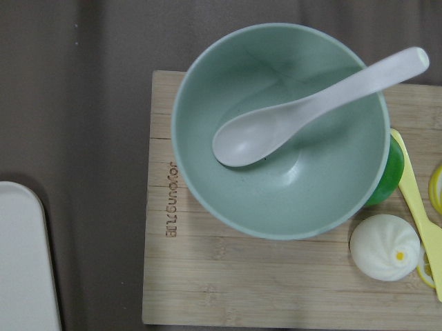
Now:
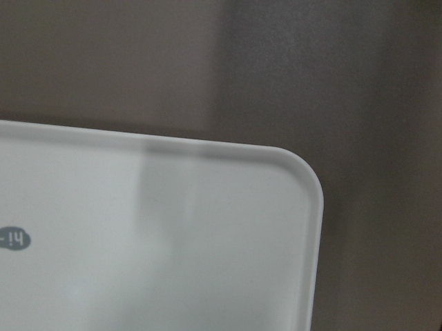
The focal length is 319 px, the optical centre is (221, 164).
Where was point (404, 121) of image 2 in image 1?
[90, 141]
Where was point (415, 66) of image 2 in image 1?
[88, 104]
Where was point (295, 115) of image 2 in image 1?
[19, 154]
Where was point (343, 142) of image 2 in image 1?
[55, 164]
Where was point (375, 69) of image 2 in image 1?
[63, 112]
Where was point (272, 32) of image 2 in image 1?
out of view
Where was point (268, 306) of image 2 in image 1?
[31, 283]
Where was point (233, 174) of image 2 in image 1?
out of view
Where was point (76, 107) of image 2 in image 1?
out of view
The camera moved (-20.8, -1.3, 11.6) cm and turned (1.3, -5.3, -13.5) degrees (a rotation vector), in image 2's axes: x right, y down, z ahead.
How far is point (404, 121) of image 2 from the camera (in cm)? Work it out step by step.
Same point in image 1: (90, 141)
Lens distortion: small
With the camera's turn undone = (90, 141) rotated by (-1.3, 5.3, 13.5) degrees = (131, 123)
Parallax in x = 131 - 404 = -273 px
Pixels from centre = 131 - 221 = -90 px
Depth = (focal length * move right - pixels from centre * move ahead) / parallax = (319 * (-20.8) - (-90) * 11.6) / (-273) = (-6635.2 - (-1044)) / (-273) = -5591.2 / (-273) = 20.5 cm
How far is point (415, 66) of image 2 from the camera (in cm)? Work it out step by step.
Same point in image 1: (88, 104)
Lens distortion: small
With the camera's turn undone = (88, 104) rotated by (-1.3, 5.3, 13.5) degrees = (138, 88)
Parallax in x = 138 - 415 = -277 px
Pixels from centre = 138 - 221 = -83 px
Depth = (focal length * move right - pixels from centre * move ahead) / parallax = (319 * (-20.8) - (-83) * 11.6) / (-277) = (-6635.2 - (-962.8)) / (-277) = -5672.4 / (-277) = 20.5 cm
